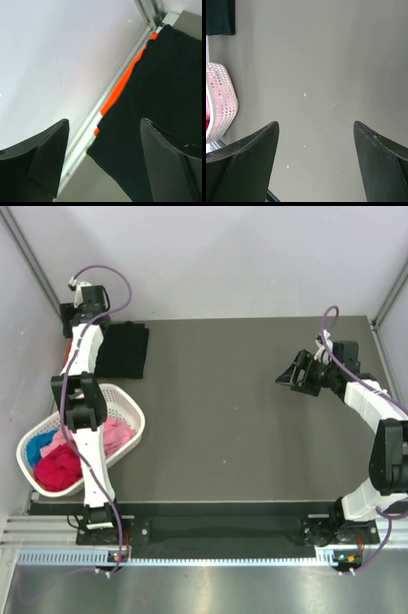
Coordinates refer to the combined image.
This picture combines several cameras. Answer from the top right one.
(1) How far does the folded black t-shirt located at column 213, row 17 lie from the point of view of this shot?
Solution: 53.6 centimetres
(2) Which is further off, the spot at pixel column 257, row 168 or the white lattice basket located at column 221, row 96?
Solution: the white lattice basket located at column 221, row 96
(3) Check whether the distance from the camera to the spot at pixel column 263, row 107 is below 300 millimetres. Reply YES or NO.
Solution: NO
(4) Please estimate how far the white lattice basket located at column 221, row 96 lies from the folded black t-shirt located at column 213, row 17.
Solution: 25.5 centimetres
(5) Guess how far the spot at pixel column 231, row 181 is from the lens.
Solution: 7.0 centimetres
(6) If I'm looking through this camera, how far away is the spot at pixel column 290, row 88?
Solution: 34.9 centimetres
